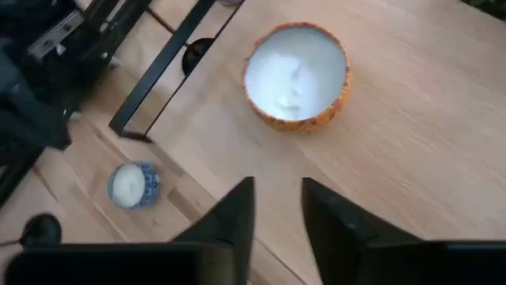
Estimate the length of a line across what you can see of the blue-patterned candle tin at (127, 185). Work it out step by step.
True size: about 6.8 cm
Endpoints: (107, 185), (159, 185)
Size in the image = 159 - 107 = 52 px
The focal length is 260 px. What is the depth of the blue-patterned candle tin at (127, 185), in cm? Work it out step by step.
Distance = focal length * true size / size in the image = 260 * 6.8 / 52 = 34.0 cm
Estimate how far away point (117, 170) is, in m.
0.336
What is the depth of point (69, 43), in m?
0.218
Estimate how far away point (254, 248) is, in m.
0.313
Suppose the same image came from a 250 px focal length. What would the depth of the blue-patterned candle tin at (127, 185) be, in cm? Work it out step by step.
Distance = focal length * true size / size in the image = 250 * 6.8 / 52 = 32.7 cm
